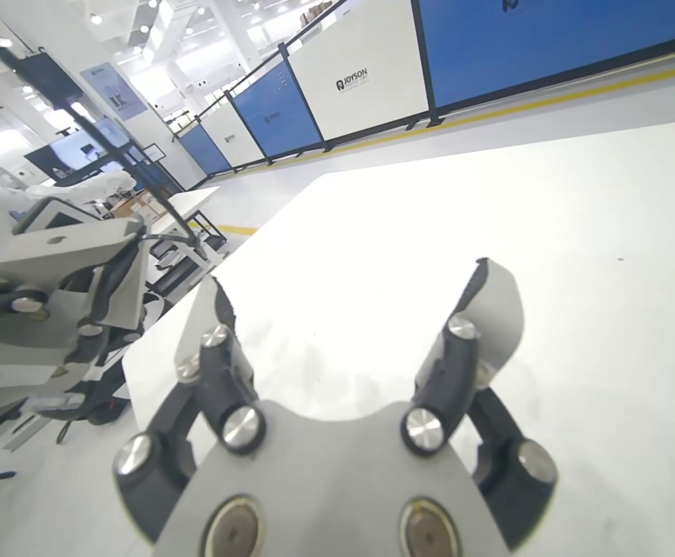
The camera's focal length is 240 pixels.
From the camera, how far is pixel <234, 17>?
Options: 16.2 m | 1.9 m | 8.0 m | 3.9 m
3.9 m
From the camera, how far is pixel <503, 177>?
Options: 0.3 m | 0.2 m
0.3 m
From the camera, how far is pixel <396, 101>?
Options: 2.2 m | 4.2 m | 1.2 m | 0.6 m
2.2 m
From the camera, how far is pixel <90, 47>?
Options: 8.8 m | 5.2 m | 1.8 m | 3.1 m
3.1 m
From the camera, how far is pixel <191, 64>?
Options: 4.2 m | 2.7 m
4.2 m
From the camera, how far is pixel <85, 46>?
Options: 5.7 m | 20.6 m | 10.9 m | 3.0 m
3.0 m
